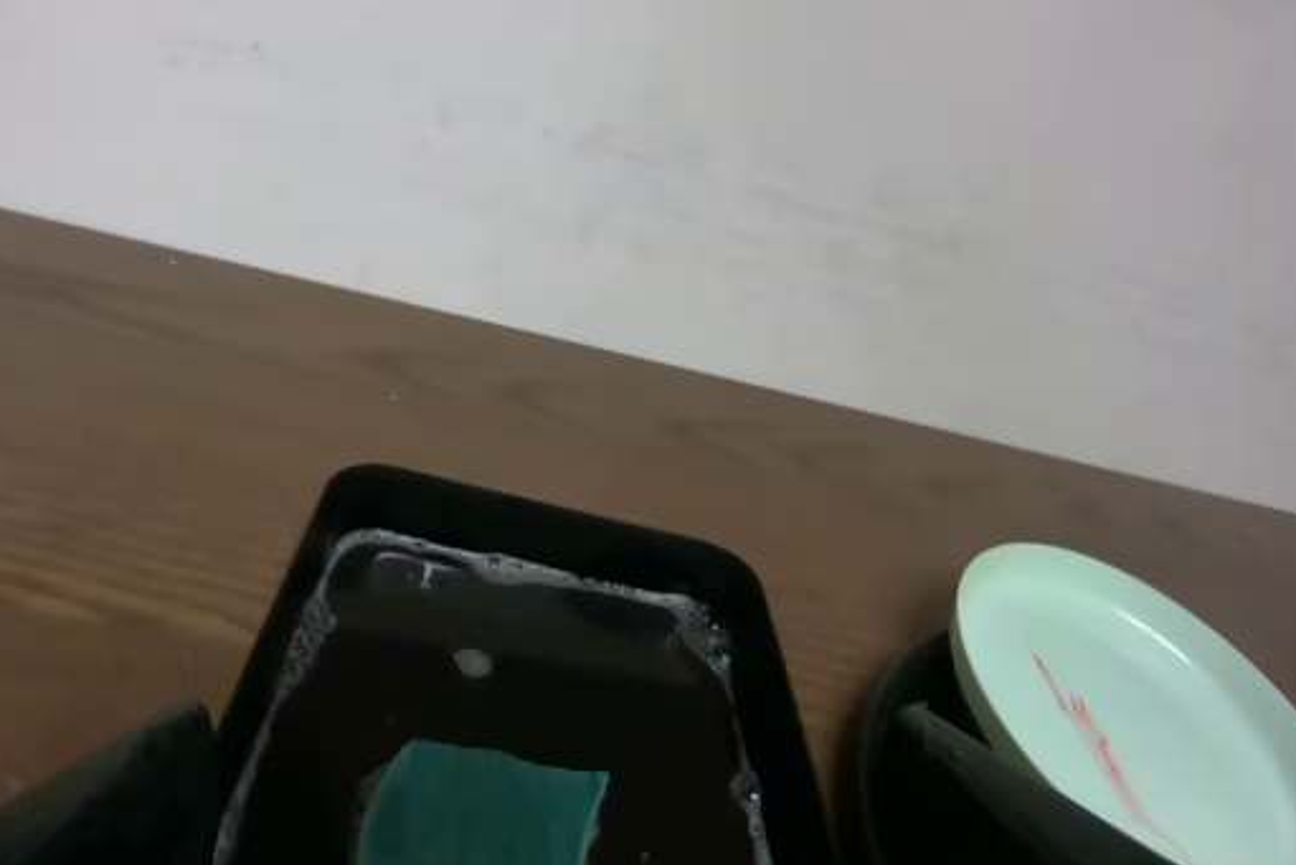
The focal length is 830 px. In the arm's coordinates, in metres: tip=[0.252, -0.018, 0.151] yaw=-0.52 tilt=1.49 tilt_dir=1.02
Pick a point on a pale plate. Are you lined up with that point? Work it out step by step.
Pale plate: pixel (1119, 701)
Spot straight below the gripper: below the image
Offset right in the image ≈ 0.319 m
Offset up in the image ≈ 0.204 m
Image right, in the arm's axes = (cos(yaw), sin(yaw)) = (cos(-0.52), sin(-0.52)) = (0.868, -0.497)
Image up, in the arm's axes = (-sin(yaw), cos(yaw)) = (0.497, 0.868)
Move = offset right × image right + offset up × image up = 0.319 × (0.868, -0.497) + 0.204 × (0.497, 0.868) = (0.378, 0.019) m
New position = tip + move = (0.252, -0.018) + (0.378, 0.019) = (0.630, 0.001) m
Distance to move = √(0.378² + 0.019²) = 0.378 m
Lined up (within 0.02 m)? 0.378 ≥ 0.02, so no
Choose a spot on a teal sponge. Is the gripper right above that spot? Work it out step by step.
Teal sponge: pixel (478, 823)
Spot straight below the gripper: below the image
Offset right in the image ≈ 0.022 m
Offset up in the image ≈ 0.095 m
Image right, in the arm's axes = (cos(yaw), sin(yaw)) = (cos(-0.52), sin(-0.52)) = (0.868, -0.497)
Image up, in the arm's axes = (-sin(yaw), cos(yaw)) = (0.497, 0.868)
Move = offset right × image right + offset up × image up = 0.022 × (0.868, -0.497) + 0.095 × (0.497, 0.868) = (0.066, 0.072) m
New position = tip + move = (0.252, -0.018) + (0.066, 0.072) = (0.318, 0.054) m
Distance to move = √(0.066² + 0.072²) = 0.098 m
Lined up (within 0.02 m)? 0.098 ≥ 0.02, so no
